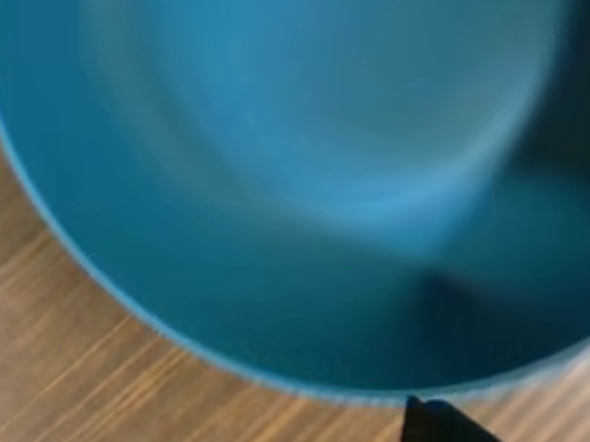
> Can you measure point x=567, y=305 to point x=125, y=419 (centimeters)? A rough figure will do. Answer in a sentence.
The estimated distance from point x=125, y=419 to point x=567, y=305 is 13 cm.
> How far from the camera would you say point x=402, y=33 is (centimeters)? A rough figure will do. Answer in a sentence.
Point x=402, y=33 lies at roughly 21 cm from the camera.
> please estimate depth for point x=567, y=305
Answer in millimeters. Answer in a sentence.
In camera coordinates, point x=567, y=305 has a depth of 189 mm.
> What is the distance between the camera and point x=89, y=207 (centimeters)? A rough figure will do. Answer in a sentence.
In camera coordinates, point x=89, y=207 has a depth of 16 cm.
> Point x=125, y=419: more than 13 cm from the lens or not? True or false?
True.
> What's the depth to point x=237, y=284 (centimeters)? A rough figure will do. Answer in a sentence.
The camera is separated from point x=237, y=284 by 19 cm.
